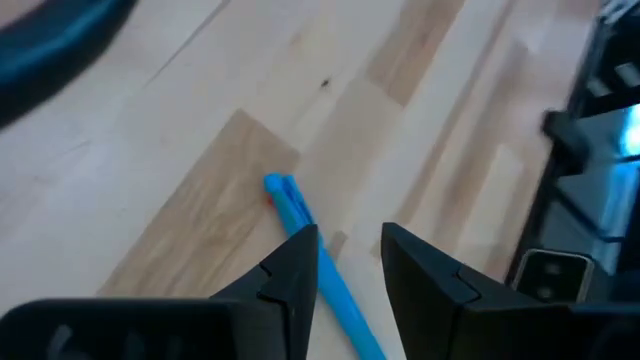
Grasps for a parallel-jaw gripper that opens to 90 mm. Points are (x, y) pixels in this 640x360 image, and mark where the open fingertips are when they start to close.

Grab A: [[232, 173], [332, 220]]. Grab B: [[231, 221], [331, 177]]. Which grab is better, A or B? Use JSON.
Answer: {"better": "B", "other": "slips"}

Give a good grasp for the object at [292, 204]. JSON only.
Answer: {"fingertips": [[254, 212], [313, 183]]}

